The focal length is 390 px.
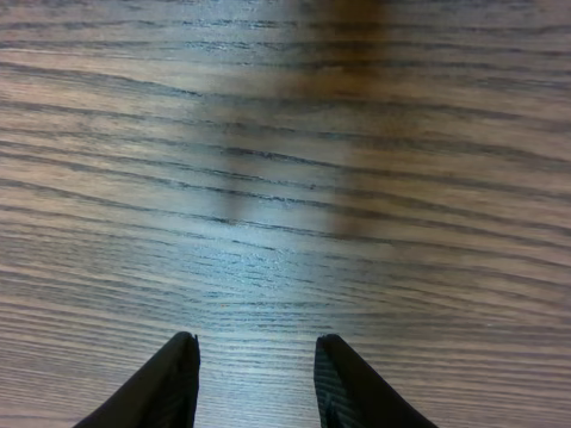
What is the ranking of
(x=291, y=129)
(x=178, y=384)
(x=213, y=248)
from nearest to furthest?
(x=178, y=384) → (x=291, y=129) → (x=213, y=248)

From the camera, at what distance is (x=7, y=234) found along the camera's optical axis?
0.117m

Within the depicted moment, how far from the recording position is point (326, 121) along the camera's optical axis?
94 millimetres

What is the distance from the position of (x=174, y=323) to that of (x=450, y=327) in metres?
0.094

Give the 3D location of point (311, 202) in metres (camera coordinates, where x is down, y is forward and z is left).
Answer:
(-0.003, 0.107, -0.007)

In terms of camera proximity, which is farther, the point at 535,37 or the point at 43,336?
the point at 43,336

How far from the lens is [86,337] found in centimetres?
14.3

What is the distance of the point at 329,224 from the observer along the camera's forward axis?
0.363 ft

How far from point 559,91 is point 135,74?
96 mm

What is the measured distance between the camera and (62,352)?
14.9cm

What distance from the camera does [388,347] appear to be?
0.451ft

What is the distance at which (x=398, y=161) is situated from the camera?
9.9 cm

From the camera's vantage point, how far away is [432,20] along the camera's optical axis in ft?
0.269

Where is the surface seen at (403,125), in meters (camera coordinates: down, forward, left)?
(-0.021, 0.094, -0.028)

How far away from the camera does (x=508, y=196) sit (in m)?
0.104

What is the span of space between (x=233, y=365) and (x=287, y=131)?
0.096 m

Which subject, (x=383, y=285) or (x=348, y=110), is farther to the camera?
(x=383, y=285)

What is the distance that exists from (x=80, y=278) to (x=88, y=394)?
71 mm

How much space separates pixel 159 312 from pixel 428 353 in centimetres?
9.5

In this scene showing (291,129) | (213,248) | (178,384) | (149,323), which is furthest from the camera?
(149,323)

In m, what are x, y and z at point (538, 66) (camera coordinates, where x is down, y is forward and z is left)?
(-0.032, 0.086, -0.054)

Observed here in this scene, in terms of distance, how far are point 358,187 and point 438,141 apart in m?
0.022

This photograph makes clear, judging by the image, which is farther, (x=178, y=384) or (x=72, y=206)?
(x=72, y=206)
